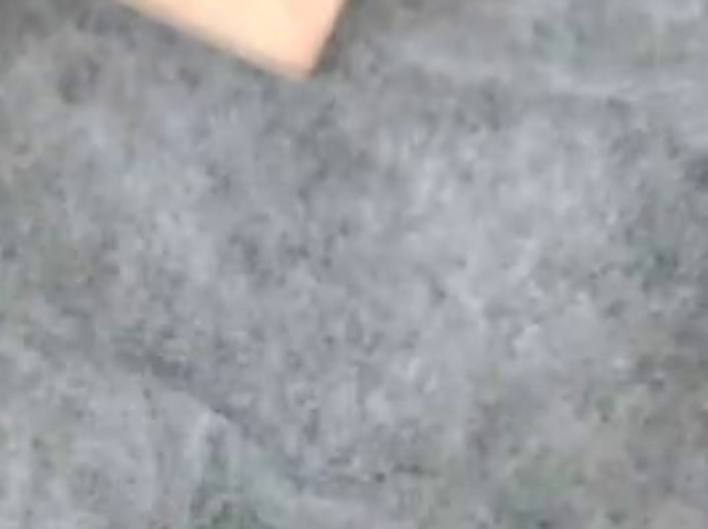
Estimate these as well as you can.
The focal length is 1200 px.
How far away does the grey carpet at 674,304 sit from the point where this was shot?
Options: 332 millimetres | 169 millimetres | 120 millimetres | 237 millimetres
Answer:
120 millimetres
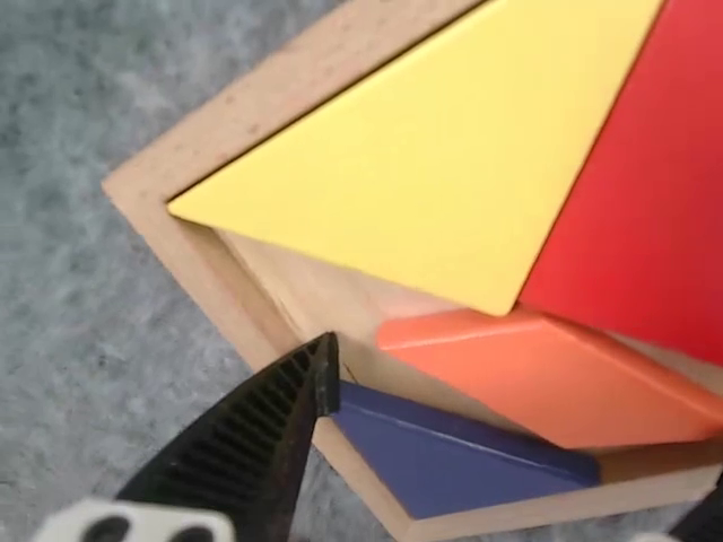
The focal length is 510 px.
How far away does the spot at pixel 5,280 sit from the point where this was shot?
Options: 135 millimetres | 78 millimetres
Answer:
135 millimetres
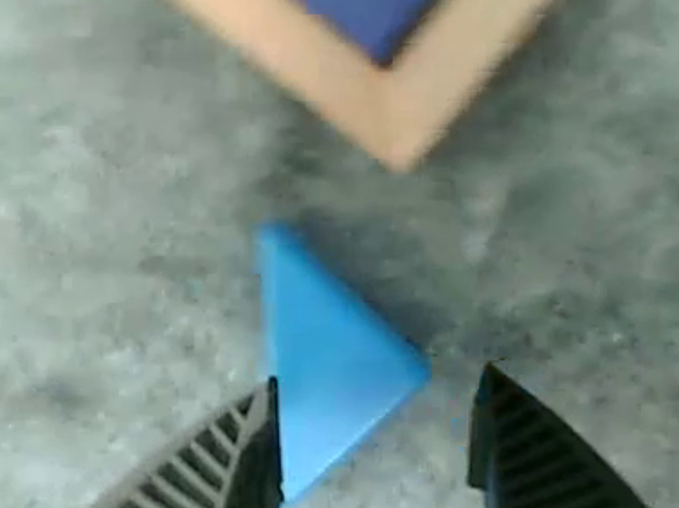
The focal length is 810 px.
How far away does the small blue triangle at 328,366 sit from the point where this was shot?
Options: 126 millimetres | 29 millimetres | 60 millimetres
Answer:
126 millimetres
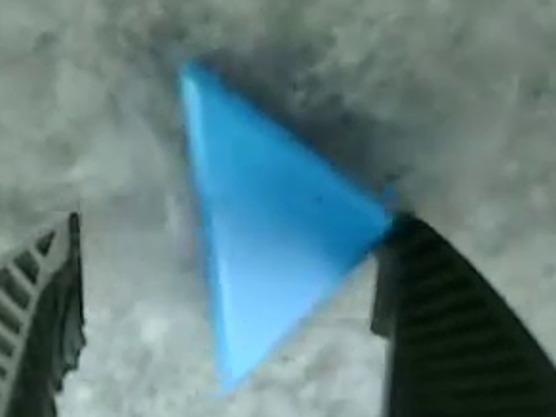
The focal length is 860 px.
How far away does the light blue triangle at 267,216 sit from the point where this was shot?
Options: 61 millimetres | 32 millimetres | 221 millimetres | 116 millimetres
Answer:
116 millimetres
